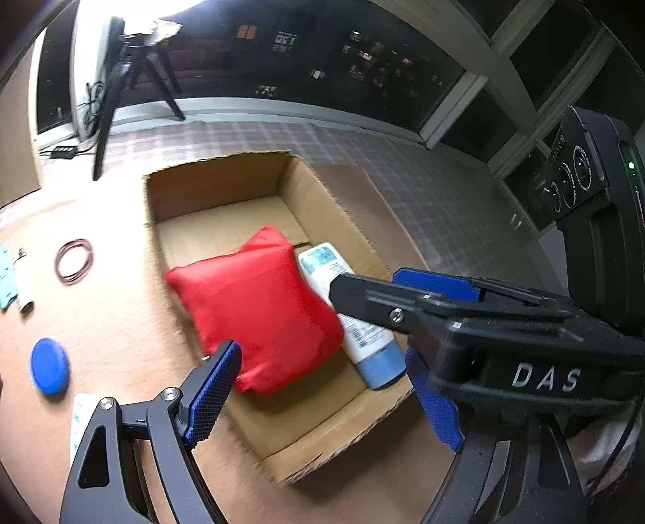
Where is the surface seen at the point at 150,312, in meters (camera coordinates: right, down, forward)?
(-0.149, 0.032, 0.174)

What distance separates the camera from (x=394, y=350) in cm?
20.9

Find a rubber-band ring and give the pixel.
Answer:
(75, 261)

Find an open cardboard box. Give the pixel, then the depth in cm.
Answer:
(226, 186), 23.5 cm

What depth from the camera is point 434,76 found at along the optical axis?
468 millimetres

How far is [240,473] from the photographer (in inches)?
5.52

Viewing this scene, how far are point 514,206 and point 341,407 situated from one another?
130.9 centimetres

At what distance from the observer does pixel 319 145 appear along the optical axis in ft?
1.348

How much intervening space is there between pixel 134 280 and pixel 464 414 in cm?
25.2

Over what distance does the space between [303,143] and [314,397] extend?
15.58 inches

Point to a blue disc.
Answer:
[50, 366]

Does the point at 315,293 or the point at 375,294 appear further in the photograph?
the point at 315,293

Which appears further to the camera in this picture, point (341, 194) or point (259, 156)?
point (341, 194)

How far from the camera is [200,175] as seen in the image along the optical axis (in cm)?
20.4

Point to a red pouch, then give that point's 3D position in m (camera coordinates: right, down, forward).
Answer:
[258, 315], at (-0.045, 0.027, 0.165)

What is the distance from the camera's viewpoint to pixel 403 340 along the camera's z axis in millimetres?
216

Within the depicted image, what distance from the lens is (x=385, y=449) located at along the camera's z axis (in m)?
0.193

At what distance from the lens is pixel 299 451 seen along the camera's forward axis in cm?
14.3

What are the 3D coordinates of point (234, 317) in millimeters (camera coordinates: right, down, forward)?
(-61, 28, 159)

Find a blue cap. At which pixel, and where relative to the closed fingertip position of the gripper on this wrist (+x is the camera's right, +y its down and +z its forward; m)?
(381, 367), offset (0.049, 0.045, 0.069)

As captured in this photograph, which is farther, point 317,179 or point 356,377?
point 317,179
